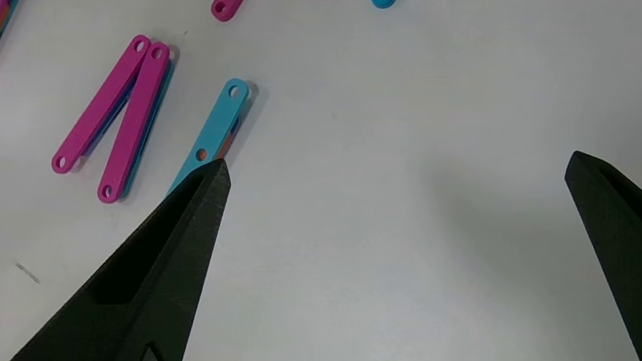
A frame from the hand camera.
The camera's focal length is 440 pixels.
Q: Determine the additional camera distance of point <213, 342> over point <471, 148>. Use a full sentence.
A: The depth offset of point <213, 342> relative to point <471, 148> is 39 millimetres.
Q: depth check: point <105, 178> vs point <528, 278>, which is farther
Use a full sentence.
A: Measured from the camera, the farther of point <105, 178> and point <528, 278> is point <105, 178>.
Q: Can you tell if point <566, 307> is more than 500 millimetres away from the camera?
A: No.
Q: What's the distance to point <542, 225> from the camera position? Use a full sentence.
A: The distance from the camera to point <542, 225> comes out to 235 millimetres.
Q: does point <600, 133> sit further than 100 millimetres away from the lens
A: Yes.
Q: Measure how far point <528, 278> and point <471, 148> are from each other. Use a full sentence.
A: The segment joining point <528, 278> and point <471, 148> has a length of 82 millimetres.
